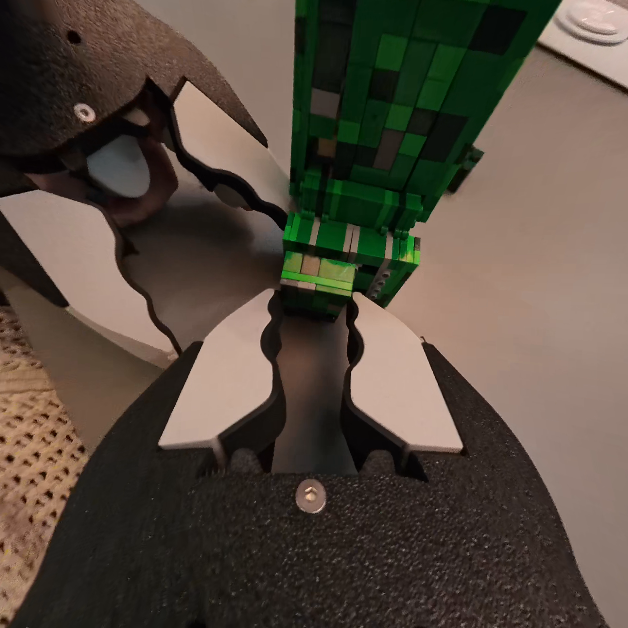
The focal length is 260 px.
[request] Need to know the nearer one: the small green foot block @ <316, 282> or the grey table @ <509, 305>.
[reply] small green foot block
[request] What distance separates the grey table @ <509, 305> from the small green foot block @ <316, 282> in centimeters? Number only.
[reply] 13.8
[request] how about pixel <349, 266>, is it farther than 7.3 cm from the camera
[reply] Yes
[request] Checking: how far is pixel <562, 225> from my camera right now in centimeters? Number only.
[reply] 20.0
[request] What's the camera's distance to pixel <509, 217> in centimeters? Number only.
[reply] 20.0
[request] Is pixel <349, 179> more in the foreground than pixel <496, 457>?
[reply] No
